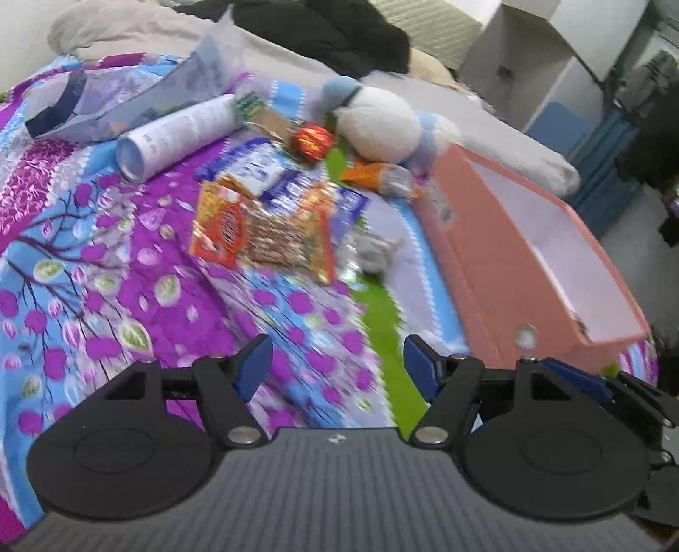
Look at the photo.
Q1. Camera distance of point (144, 114), in centimetres?
A1. 28.3 cm

Q2. Which one is closer up, point (130, 473) or the silver packet at (369, 251)?
A2. point (130, 473)

Q3. Give me the depth of the orange packet at (263, 229). In centimetres, please.
A3. 31.0 cm

Q4. Camera-to-pink box at (467, 263) range, in centimetres?
A4. 34.0 cm

Q5. Depth estimate for the white tube at (178, 136), please. In centimetres, please.
A5. 29.8 cm

Q6. What's the camera's distance to point (533, 56), in centimetres?
A6. 153.7 cm

Q7. Identify the one closer to the camera: point (471, 282) or point (405, 206).
A7. point (471, 282)

